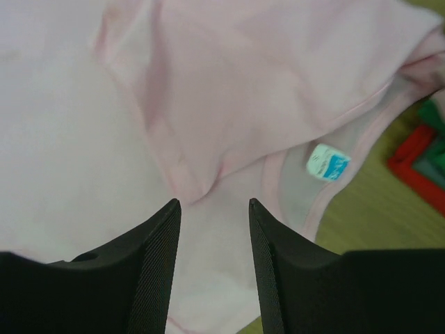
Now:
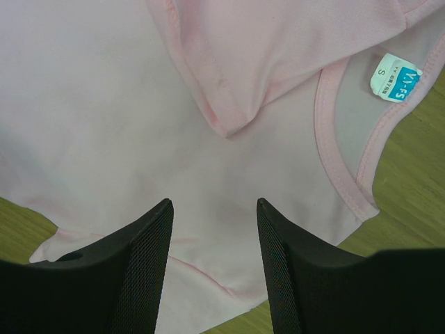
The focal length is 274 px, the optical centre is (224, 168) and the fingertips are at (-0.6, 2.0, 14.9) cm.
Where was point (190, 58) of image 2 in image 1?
[153, 140]
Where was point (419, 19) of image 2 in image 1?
[338, 126]
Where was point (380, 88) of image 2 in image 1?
[315, 170]
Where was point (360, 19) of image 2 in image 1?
[292, 121]
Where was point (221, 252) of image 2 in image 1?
[183, 299]
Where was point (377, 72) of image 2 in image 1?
[312, 157]
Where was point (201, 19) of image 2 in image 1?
[163, 110]
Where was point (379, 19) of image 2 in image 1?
[306, 124]
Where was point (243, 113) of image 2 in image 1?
[199, 186]
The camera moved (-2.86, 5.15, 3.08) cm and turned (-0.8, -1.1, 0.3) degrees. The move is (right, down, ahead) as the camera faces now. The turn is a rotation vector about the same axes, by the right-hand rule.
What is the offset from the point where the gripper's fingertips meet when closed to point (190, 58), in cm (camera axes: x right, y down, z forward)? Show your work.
Same point in image 1: (153, 140)
Lens distortion: small
Without the rotation = (153, 140) rotated by (0.8, 1.1, -0.3) degrees = (158, 137)
Disparity in y = 137 - 58 = 79 px
Pixels from centre = 137 - 168 = -31 px
Depth = (focal length · move down - pixels from centre · move ahead) / disparity = (274 · 5.15 - (-31) · 3.08) / 79 = (1411.1 - (-95.48)) / 79 = 1506.58 / 79 = 19.1 cm
Right of the camera = (x - centre x) · depth / focal length = (190 - 224) · 19.1 / 274 = -2.4 cm
Down from the camera = (y - centre y) · depth / focal length = (58 - 168) · 19.1 / 274 = -7.7 cm
Offset = (right, down, depth) - fingertips = (-2.4, -7.7, 19.1) - (-0.6, 2.0, 14.9) = (-1.8, -9.7, 4.2) cm
Between the fingers? no
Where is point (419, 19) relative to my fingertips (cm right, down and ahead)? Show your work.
Same point in image 1: (338, 126)
Lens distortion: small
Without the rotation = (338, 126) rotated by (0.8, 1.1, -0.3) degrees = (344, 121)
Disparity in y = 121 - 19 = 102 px
Pixels from centre = 121 - 168 = -47 px
Depth = (focal length · move down - pixels from centre · move ahead) / disparity = (274 · 5.15 - (-47) · 3.08) / 102 = (1411.1 - (-144.76)) / 102 = 1555.86 / 102 = 15.3 cm
Right of the camera ≈ 11.1 cm
Down from the camera ≈ -8.5 cm
Offset = (right, down, depth) - fingertips = (11.1, -8.5, 15.3) - (-0.6, 2.0, 14.9) = (11.7, -10.5, 0.4) cm
Between the fingers? no
